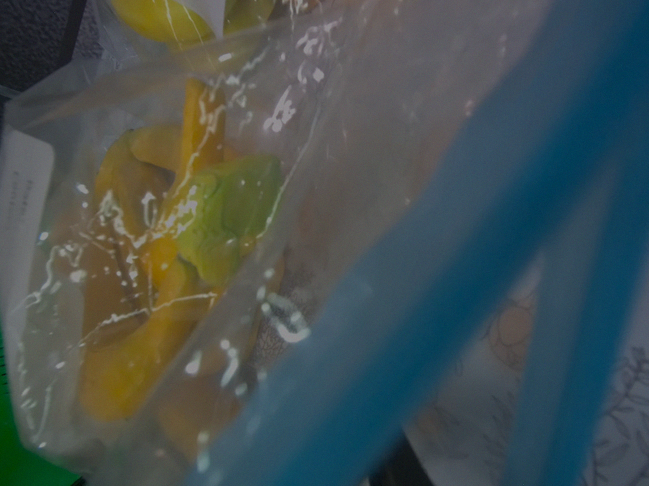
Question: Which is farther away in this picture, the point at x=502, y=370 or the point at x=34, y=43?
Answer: I think the point at x=34, y=43.

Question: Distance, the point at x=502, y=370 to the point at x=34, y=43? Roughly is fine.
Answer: ~0.56 meters

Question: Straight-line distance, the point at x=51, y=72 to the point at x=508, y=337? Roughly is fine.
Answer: 0.56 meters or so.

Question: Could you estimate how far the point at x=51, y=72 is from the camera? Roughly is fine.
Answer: I'd estimate 0.37 meters.

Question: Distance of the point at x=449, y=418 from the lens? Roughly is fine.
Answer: Its depth is about 0.10 meters.

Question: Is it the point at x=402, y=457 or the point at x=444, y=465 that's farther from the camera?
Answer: My answer is the point at x=444, y=465.

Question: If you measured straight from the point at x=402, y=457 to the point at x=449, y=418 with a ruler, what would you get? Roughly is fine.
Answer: ~0.05 meters

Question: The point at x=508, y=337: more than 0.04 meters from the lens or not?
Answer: Yes

